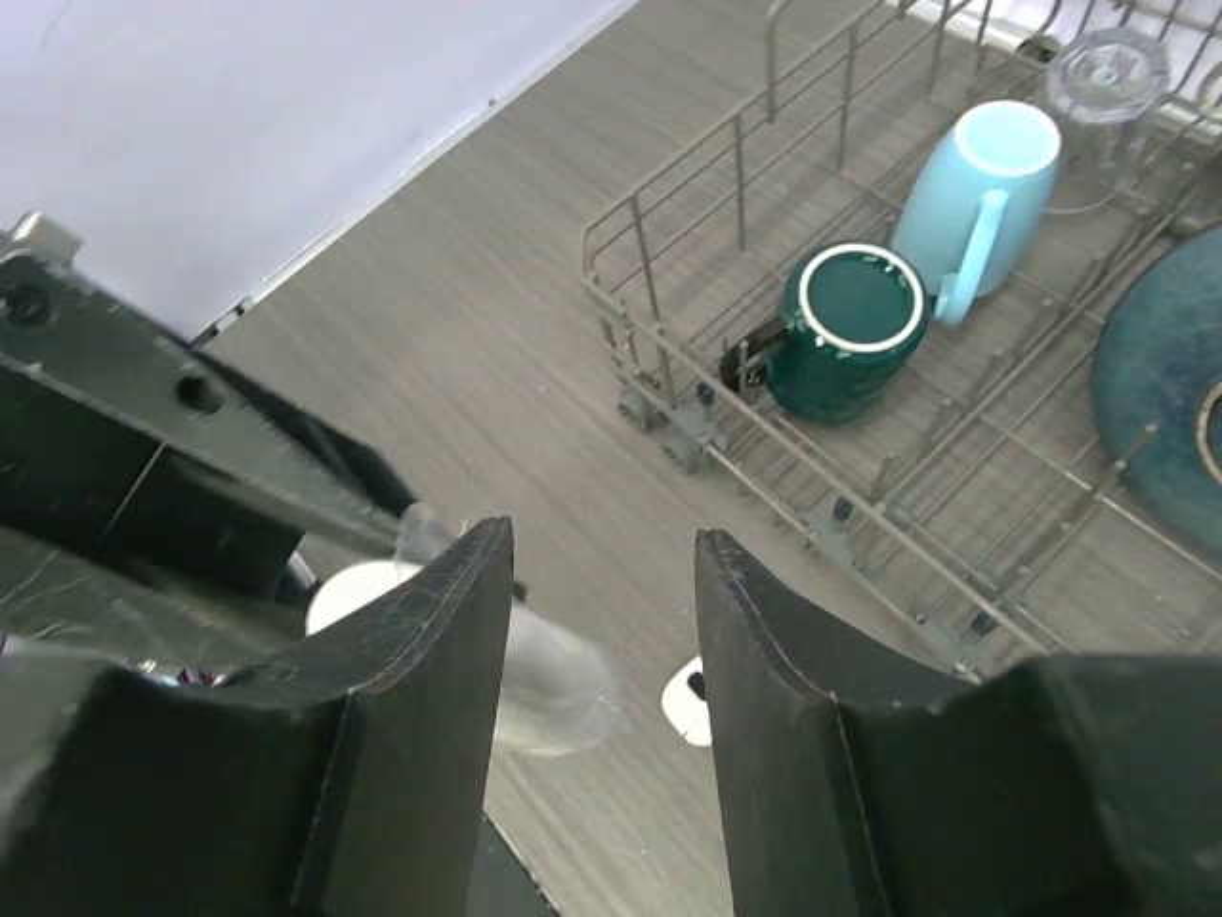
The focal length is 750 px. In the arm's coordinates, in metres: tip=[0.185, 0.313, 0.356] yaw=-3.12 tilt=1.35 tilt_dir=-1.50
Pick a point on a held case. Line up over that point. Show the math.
Held case: pixel (556, 677)
Where the gripper would land: (720, 744)
Error right in the image ≈ -0.012 m
Error up in the image ≈ -0.021 m (measured in the arm's xy plane; from this camera angle, the point appears above the landing spot)
Image right, in the arm's axes = (cos(yaw), sin(yaw)) = (cos(-3.12), sin(-3.12)) = (-1.000, -0.022)
Image up, in the arm's axes = (-sin(yaw), cos(yaw)) = (0.022, -1.000)
Move = error right × image right + error up × image up = -0.012 × (-1.000, -0.022) + (-0.021) × (0.022, -1.000) = (0.012, 0.021) m
Target = tip + move = (0.185, 0.313) + (0.012, 0.021) = (0.197, 0.334) m
Distance to move = √(0.012² + 0.021²) = 0.024 m
Lined up before the move (within 0.02 m)? 0.024 ≥ 0.02, so no
